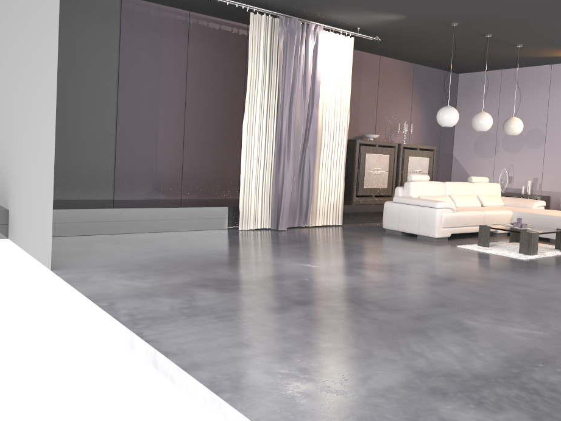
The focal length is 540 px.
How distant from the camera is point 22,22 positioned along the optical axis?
5.08 m

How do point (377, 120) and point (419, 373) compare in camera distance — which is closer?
point (419, 373)

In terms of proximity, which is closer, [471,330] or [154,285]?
[471,330]

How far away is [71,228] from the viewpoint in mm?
5973

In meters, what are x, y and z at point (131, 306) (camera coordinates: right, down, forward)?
(-0.95, 0.61, 3.48)

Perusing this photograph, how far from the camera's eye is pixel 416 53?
967cm

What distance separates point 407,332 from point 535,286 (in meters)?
2.11

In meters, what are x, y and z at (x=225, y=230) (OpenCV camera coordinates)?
(-0.72, 0.26, 7.08)

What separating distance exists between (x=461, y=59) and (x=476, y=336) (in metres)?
7.88

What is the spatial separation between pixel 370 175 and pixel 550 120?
361 cm

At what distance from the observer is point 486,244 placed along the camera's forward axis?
6.79 meters

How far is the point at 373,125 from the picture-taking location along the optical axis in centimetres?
1011

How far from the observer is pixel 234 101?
8216 millimetres

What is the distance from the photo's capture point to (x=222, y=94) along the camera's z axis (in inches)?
318

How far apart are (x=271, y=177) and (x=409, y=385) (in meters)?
5.09

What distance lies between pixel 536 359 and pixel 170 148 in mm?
5819

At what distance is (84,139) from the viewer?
22.8ft

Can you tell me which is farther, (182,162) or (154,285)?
(182,162)

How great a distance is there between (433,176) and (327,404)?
357 inches

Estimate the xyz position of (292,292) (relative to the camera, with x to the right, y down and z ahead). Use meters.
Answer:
(0.09, 0.61, 4.05)

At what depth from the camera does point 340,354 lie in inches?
111

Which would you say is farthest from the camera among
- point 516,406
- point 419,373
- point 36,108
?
point 36,108

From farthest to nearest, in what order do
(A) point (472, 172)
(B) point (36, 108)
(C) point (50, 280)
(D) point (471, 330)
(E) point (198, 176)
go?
(A) point (472, 172), (E) point (198, 176), (B) point (36, 108), (C) point (50, 280), (D) point (471, 330)
